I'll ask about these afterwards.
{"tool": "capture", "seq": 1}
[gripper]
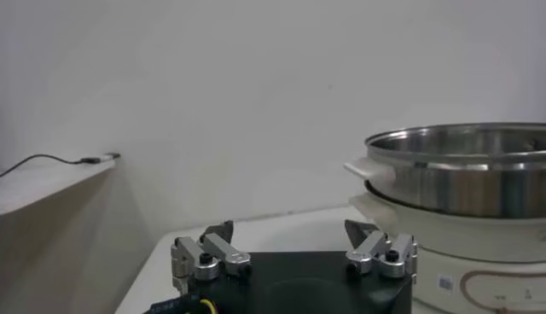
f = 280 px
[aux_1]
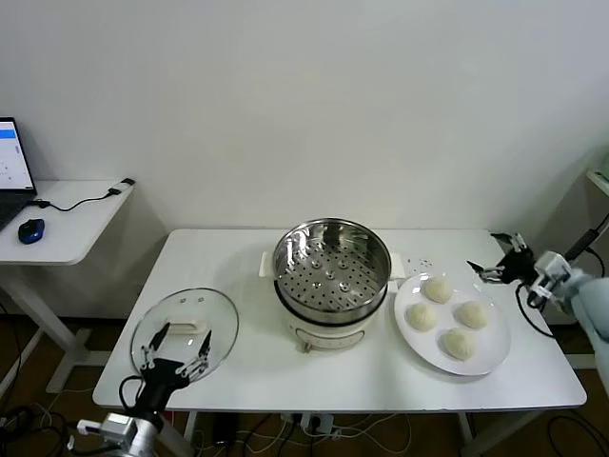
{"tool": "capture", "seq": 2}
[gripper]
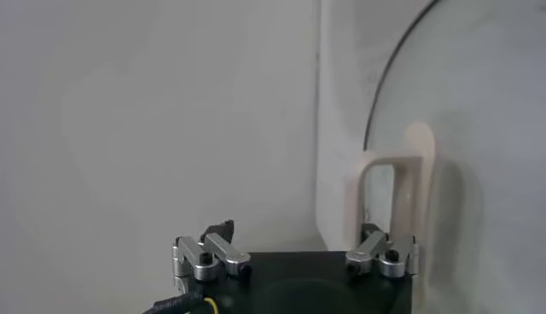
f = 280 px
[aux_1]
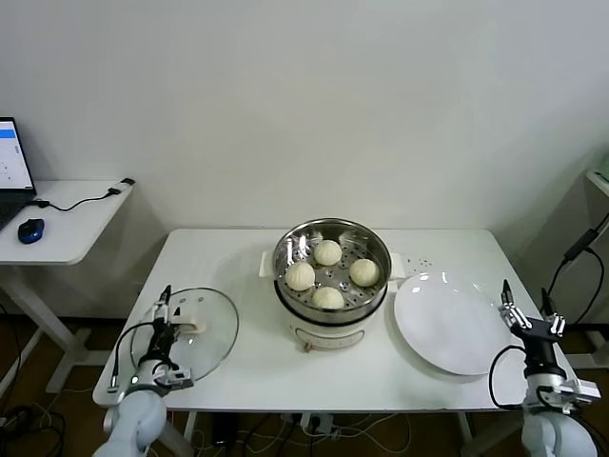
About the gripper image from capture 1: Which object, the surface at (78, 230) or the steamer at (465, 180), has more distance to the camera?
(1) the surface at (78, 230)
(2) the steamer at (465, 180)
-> 1
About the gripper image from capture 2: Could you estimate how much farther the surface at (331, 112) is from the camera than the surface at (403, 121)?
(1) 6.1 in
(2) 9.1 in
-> 2
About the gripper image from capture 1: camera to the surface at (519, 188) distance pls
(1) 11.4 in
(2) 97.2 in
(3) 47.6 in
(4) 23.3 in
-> 1
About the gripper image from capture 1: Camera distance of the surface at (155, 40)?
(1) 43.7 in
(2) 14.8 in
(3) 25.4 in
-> 3
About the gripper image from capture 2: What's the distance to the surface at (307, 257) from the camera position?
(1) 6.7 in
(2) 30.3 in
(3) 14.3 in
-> 1
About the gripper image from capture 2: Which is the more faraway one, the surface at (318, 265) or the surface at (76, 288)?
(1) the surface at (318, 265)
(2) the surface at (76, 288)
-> 2
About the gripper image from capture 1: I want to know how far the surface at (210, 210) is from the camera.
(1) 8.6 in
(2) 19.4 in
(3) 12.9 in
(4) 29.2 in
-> 4
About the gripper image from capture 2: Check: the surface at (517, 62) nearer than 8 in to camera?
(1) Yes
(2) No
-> 1
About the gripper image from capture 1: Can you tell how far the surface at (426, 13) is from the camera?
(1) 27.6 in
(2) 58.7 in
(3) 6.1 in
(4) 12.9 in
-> 1
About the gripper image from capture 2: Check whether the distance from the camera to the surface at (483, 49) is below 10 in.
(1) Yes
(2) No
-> 1
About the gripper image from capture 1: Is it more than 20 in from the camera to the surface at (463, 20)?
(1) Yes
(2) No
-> 1
